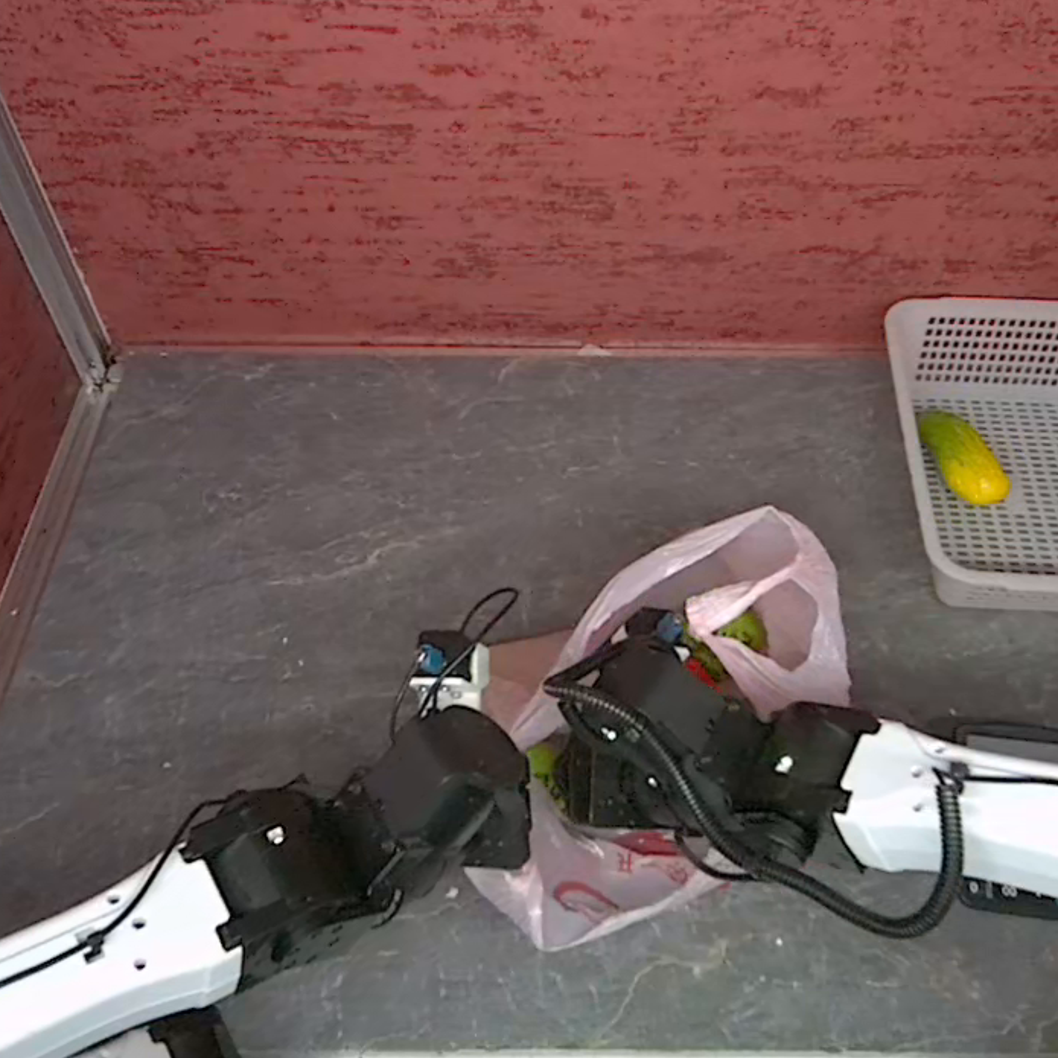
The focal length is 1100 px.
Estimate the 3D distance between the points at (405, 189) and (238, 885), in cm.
74.1
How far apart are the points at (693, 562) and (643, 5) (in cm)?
49.0
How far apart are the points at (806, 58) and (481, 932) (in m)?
0.785
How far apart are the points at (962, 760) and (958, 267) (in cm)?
76.4
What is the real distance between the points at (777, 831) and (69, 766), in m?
0.639
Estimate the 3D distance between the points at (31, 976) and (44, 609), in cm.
62.1
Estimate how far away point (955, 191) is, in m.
1.105
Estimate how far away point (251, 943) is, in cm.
51.7
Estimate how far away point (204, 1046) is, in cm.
67.0
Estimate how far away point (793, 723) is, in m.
0.614
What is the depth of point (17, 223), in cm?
110.5
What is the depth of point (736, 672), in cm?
78.1
